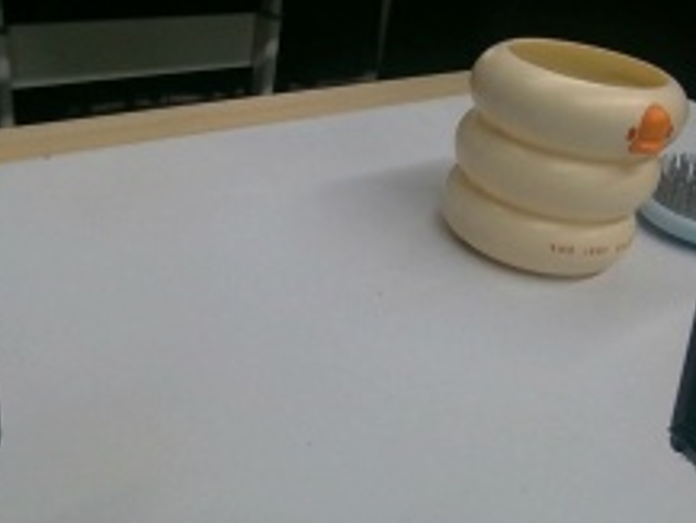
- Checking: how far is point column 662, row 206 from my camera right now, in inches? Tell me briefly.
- The estimated depth of point column 662, row 206 from the camera is 17.2 inches.
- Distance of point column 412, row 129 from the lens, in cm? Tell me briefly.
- From the lens, point column 412, row 129 is about 52.2 centimetres away.
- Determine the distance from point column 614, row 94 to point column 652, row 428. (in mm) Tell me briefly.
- As the crow flies, point column 614, row 94 to point column 652, row 428 is 144 millimetres.
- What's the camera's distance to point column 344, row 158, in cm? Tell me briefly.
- In this image, the depth of point column 344, row 158 is roughly 46.0 centimetres.
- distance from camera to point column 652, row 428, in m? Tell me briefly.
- The range from the camera to point column 652, row 428 is 0.286 metres.
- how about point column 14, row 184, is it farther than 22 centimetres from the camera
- yes
